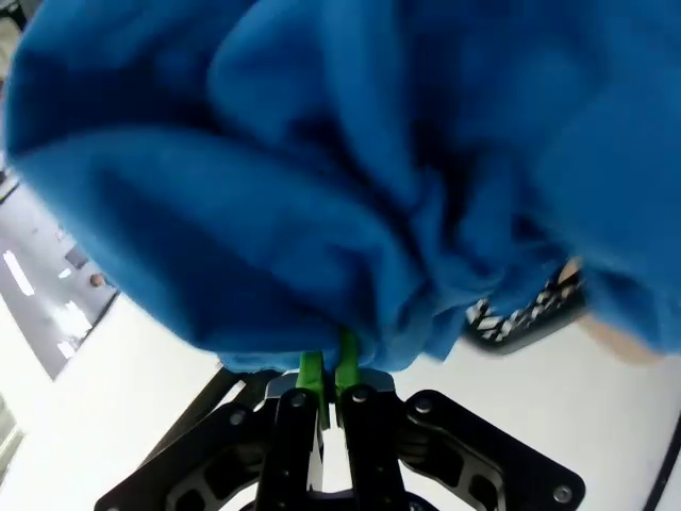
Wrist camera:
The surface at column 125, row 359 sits 87.9 centimeters from the camera.
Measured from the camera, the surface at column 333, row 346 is 13.3 centimeters away.
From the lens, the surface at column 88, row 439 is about 76.7 centimeters away.
